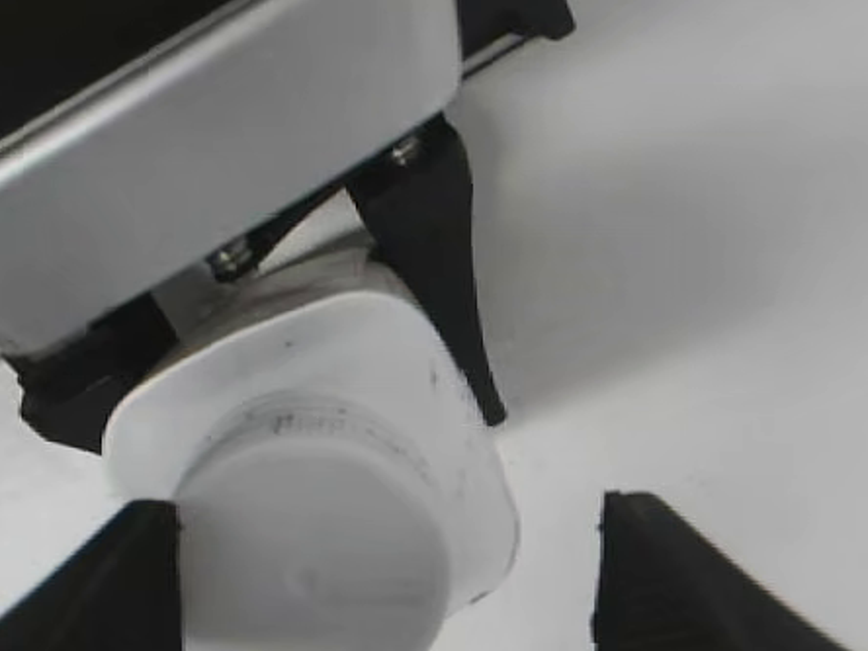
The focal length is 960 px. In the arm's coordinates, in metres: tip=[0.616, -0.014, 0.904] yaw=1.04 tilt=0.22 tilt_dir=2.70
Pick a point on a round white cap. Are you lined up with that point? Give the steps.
Round white cap: at (311, 569)
Where the gripper would land: (394, 565)
Error right in the picture ≈ -0.010 m
Error up in the picture ≈ 0.000 m
Picture right, in the arm's axes = (cos(yaw), sin(yaw)) = (cos(1.04), sin(1.04)) = (0.506, 0.862)
Picture up, in the arm's axes = (-sin(yaw), cos(yaw)) = (-0.862, 0.506)
Move = error right · picture right + error up · picture up = -0.010 · (0.506, 0.862) + 0.000 · (-0.862, 0.506) = (-0.005, -0.009) m
Target = tip + move = (0.616, -0.014) + (-0.005, -0.009) = (0.611, -0.023) m
Distance to move = √((-0.005)² + (-0.009)²) = 0.010 m
Lined up (within 0.02 m)? 0.010 < 0.02, so yes
